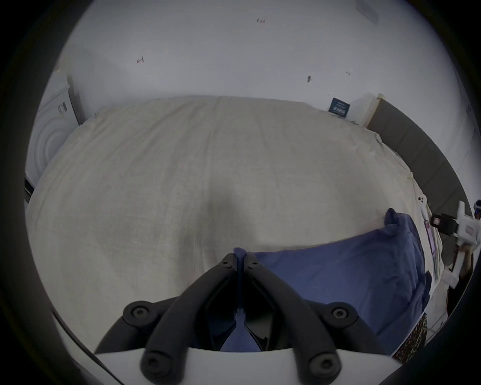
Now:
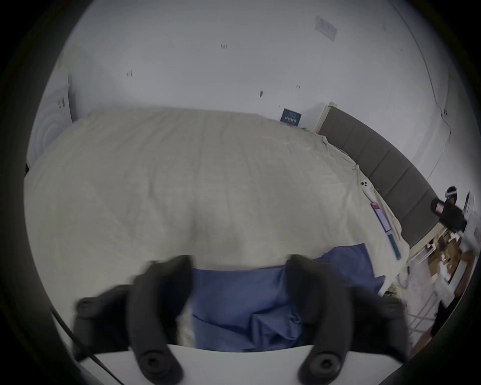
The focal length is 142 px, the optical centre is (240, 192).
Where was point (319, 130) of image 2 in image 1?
[368, 123]
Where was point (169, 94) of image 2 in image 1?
[195, 79]
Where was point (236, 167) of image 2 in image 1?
[329, 200]
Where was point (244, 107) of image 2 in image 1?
[289, 95]
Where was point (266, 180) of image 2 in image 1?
[361, 216]
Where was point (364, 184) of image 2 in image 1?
[421, 200]
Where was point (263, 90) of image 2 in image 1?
[311, 76]
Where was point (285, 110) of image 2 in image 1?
[334, 99]
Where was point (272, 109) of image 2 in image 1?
[320, 97]
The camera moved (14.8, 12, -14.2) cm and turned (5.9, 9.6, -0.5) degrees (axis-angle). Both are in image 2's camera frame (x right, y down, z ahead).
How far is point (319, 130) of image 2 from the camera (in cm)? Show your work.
Match in image 1: (368, 123)
Lens distortion: too large to triangulate
Depth by eye ≈ 103.2 cm
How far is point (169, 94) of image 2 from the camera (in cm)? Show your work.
Match in image 1: (195, 79)
Lens distortion: too large to triangulate
Depth by eye ≈ 74.4 cm
